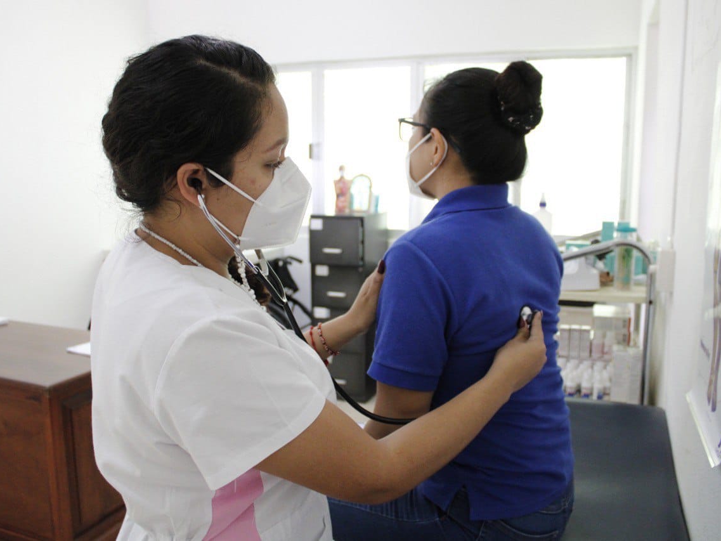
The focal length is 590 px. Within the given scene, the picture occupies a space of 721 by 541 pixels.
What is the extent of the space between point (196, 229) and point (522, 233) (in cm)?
60

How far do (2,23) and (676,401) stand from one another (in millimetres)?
3676

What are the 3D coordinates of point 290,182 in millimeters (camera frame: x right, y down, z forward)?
(-105, -131, 876)

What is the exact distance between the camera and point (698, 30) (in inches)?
54.9

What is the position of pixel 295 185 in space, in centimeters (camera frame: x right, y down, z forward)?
(-10, -13, 89)

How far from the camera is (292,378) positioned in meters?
0.70

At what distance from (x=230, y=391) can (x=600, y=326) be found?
6.66ft

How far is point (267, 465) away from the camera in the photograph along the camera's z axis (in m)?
0.69

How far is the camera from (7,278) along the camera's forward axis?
10.8 feet

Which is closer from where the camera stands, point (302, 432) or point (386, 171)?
point (302, 432)

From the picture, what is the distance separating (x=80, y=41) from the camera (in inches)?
147

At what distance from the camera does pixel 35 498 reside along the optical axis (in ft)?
5.63

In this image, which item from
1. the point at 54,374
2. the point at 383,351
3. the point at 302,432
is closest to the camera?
the point at 302,432

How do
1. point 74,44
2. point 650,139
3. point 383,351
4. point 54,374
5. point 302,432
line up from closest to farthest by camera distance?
point 302,432 < point 383,351 < point 54,374 < point 650,139 < point 74,44

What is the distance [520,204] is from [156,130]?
3612 mm

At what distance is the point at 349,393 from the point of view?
371 centimetres

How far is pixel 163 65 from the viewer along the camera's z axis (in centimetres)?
73

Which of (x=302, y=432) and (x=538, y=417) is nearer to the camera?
(x=302, y=432)

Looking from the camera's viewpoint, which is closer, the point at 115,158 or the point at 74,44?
the point at 115,158

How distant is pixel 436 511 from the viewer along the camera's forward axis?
1.07m

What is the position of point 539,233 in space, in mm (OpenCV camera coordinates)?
(347, -72, 1144)

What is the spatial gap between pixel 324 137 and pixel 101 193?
161 cm

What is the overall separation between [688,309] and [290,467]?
1.13 m
